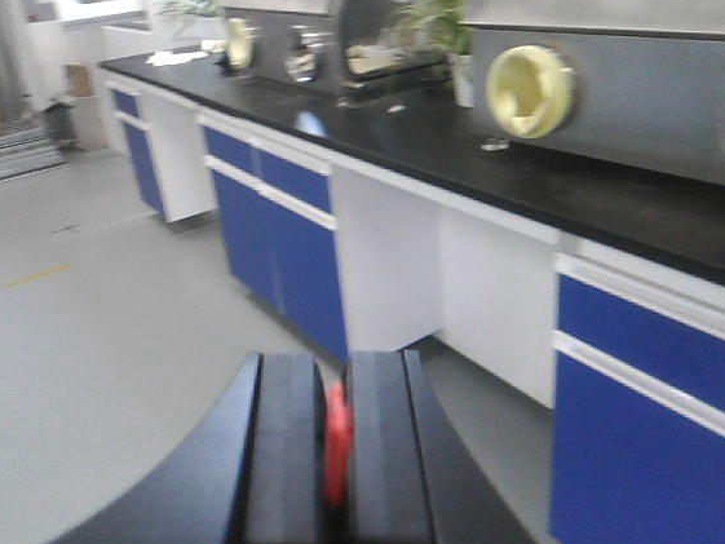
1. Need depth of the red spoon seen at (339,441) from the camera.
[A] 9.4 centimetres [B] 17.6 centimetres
A
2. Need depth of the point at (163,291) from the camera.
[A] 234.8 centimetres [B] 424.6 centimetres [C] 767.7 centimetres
A
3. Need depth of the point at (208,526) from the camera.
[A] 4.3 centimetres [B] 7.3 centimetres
B
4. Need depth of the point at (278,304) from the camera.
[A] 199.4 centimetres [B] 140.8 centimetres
A
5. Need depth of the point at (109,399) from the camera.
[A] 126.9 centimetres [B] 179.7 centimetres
B
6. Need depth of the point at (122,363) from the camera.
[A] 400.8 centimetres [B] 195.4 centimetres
B
